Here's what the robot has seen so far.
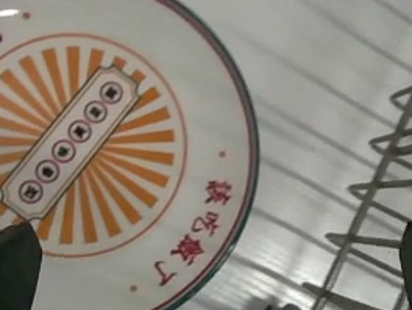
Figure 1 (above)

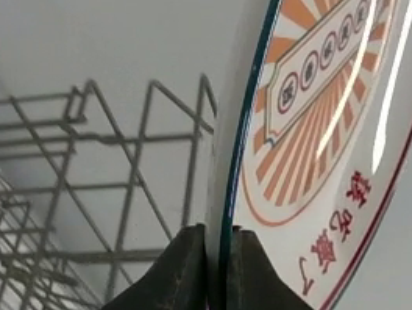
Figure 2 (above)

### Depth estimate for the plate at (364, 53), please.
8.2 inches.

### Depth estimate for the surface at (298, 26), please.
6.3 inches.

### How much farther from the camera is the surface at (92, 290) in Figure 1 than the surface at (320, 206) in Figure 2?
4.5 inches.

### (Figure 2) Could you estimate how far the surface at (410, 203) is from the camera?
23.9 inches.

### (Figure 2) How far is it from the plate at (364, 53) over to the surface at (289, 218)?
2.5 inches.

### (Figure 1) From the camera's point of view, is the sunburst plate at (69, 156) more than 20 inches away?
No.

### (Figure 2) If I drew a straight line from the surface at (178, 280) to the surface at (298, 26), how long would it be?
3.3 inches.

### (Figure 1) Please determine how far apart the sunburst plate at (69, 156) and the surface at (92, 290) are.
2.9 inches.

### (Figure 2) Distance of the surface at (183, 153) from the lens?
24.2 inches.

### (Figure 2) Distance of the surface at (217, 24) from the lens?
19.1 inches.

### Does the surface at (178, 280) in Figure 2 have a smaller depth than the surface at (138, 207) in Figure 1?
Yes.

